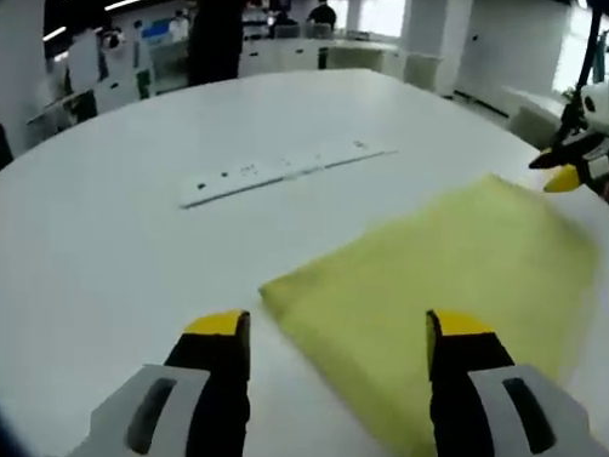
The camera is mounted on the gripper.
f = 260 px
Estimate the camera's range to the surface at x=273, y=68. 187.9 centimeters.
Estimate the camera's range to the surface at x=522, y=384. 4.5 centimeters.
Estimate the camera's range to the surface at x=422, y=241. 22.1 centimeters.
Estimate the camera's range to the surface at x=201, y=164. 32.2 centimeters.
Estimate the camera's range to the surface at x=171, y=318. 17.1 centimeters.
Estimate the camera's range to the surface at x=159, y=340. 15.7 centimeters.
